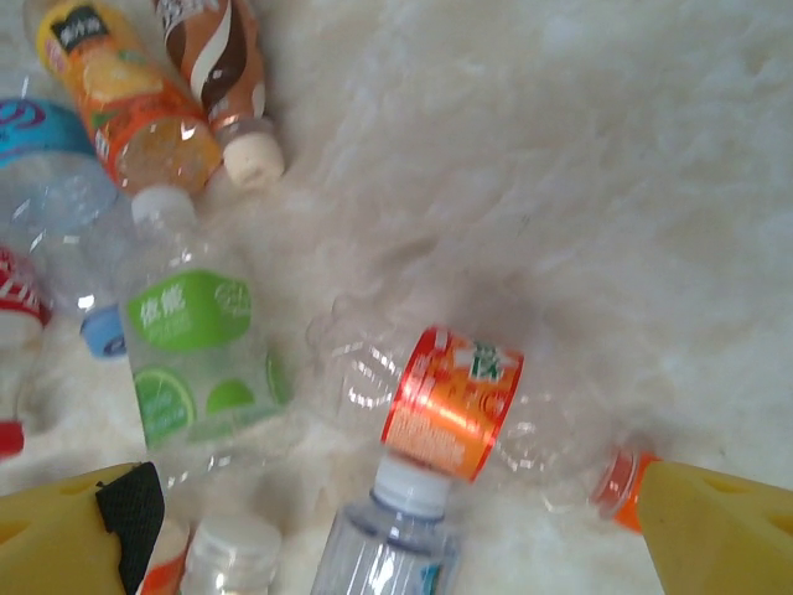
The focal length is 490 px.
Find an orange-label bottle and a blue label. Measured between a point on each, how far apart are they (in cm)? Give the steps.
Orange-label bottle: pixel (455, 393), depth ≈ 18.1 cm
Blue label: pixel (34, 127), depth ≈ 27.9 cm
Difference across the image ≈ 26.8 cm
Depth difference = 27.9 − 18.1 = 9.8 cm
Total distance = √(difference across the image² + depth difference²) = √(26.8² + 9.8²) = 28.5 cm
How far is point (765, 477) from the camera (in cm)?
19.4
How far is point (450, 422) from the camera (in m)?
0.181
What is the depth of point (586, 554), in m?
0.208
